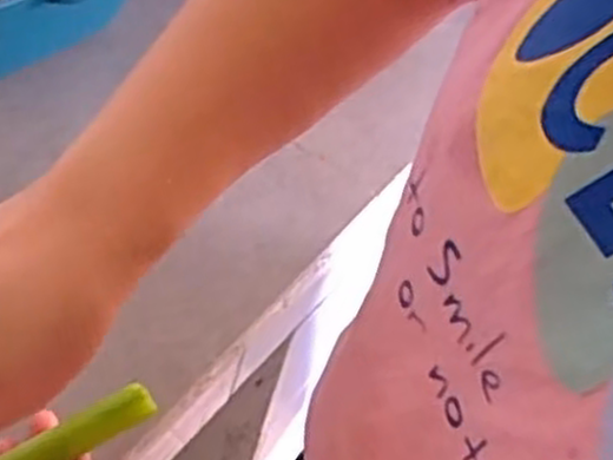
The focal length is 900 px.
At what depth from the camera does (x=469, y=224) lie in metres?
0.253

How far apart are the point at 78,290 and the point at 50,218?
2.9 centimetres

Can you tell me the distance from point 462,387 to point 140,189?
14.4cm

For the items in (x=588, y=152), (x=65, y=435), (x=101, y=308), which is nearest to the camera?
(x=588, y=152)

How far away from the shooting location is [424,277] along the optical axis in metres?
0.275

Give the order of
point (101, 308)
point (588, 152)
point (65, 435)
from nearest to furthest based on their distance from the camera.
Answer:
point (588, 152) → point (101, 308) → point (65, 435)

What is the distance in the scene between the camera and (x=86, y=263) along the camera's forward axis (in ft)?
1.070

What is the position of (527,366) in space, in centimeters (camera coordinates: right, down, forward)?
(5.3, 3.3, 22.9)

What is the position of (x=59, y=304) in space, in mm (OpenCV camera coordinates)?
(-90, 27, 322)

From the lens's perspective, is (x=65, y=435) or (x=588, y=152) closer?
(x=588, y=152)

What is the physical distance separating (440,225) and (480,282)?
1.02 inches

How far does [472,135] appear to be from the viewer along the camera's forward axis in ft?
0.847

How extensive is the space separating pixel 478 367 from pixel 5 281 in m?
0.169

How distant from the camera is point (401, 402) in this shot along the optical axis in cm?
29.4

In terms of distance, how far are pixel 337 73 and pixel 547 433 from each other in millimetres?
195

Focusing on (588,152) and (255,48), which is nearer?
(588,152)

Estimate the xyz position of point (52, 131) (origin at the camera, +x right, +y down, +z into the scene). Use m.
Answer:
(-0.175, -0.068, 0.606)

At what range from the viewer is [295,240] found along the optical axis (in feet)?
1.885

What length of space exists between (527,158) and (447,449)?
0.086 metres

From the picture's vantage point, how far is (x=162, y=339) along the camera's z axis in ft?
1.667

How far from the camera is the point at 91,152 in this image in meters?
0.334

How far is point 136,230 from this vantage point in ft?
1.095
